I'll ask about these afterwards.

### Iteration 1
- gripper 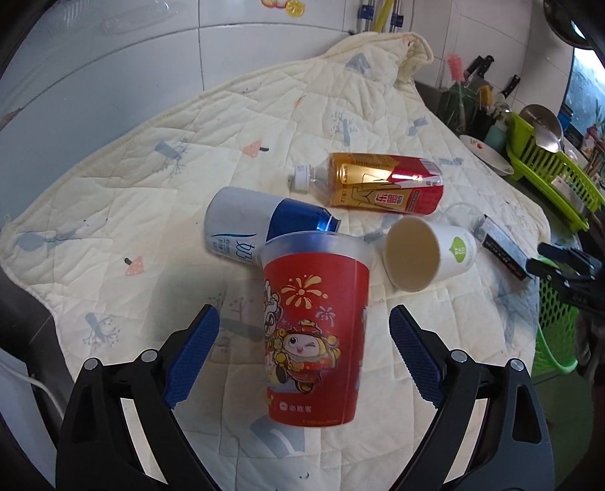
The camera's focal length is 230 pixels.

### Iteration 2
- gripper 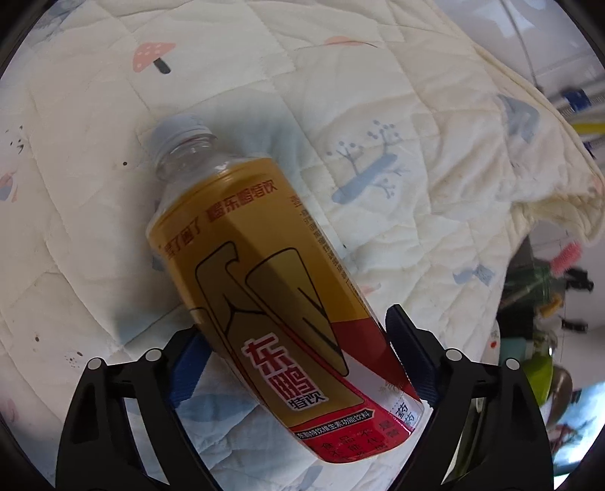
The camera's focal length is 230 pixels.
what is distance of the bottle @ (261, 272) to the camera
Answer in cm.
7.5 cm.
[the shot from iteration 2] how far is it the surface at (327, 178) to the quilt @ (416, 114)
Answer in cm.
7.5 cm.
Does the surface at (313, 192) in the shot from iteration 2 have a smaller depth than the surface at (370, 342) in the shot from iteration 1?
Yes.
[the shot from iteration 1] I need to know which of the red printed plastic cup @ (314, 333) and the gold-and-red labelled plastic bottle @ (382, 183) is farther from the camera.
The gold-and-red labelled plastic bottle.
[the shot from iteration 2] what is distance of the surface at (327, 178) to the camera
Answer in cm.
13.2 cm.
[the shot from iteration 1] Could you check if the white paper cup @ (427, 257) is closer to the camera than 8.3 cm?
No.
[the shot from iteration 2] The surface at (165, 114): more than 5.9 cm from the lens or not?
Yes.
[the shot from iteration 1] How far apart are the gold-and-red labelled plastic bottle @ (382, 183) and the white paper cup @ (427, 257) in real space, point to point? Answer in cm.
10.5 cm.
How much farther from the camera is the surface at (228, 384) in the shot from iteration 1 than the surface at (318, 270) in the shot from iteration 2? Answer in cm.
6.9 cm.
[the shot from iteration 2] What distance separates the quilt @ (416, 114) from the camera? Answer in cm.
12.0 cm.
